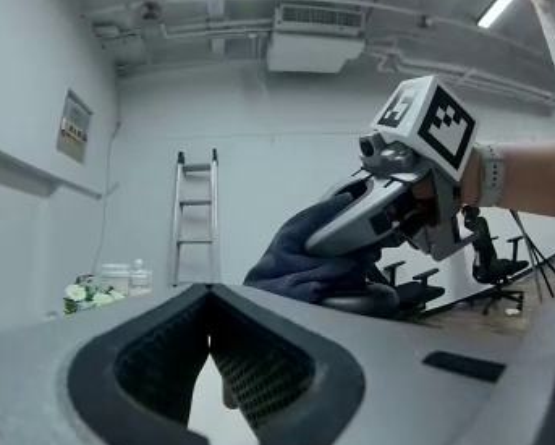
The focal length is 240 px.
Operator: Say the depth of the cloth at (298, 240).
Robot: I'd estimate 227 mm.
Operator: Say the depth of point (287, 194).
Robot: I'd estimate 2466 mm.
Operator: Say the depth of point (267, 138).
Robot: I'd estimate 2501 mm.
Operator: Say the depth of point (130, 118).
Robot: I'd estimate 2216 mm.
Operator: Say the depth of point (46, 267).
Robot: I'd estimate 1291 mm.
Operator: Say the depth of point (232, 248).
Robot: I'd estimate 2290 mm.
